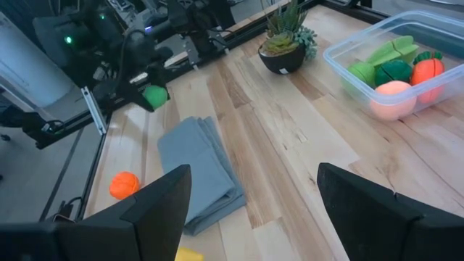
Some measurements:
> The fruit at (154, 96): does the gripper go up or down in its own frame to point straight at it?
down
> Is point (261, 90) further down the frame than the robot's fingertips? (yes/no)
no
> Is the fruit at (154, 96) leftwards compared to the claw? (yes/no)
yes
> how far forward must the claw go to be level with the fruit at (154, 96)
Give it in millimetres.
383 mm
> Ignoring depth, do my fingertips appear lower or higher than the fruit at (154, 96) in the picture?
lower
